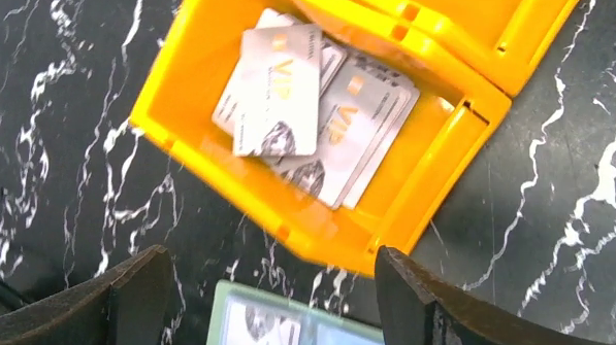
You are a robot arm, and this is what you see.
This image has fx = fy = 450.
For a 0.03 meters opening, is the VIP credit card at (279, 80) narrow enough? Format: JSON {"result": false}
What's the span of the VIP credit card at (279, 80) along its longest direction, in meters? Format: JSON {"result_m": 0.085}
